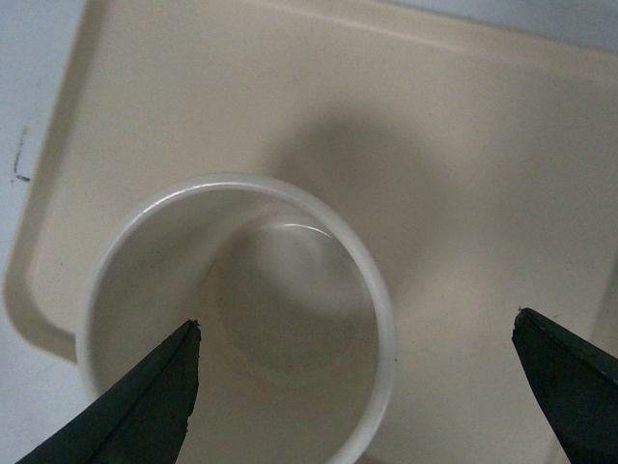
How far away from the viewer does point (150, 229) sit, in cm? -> About 12.1 centimetres
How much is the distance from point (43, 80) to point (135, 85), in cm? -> About 5.8 centimetres
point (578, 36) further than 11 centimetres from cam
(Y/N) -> Y
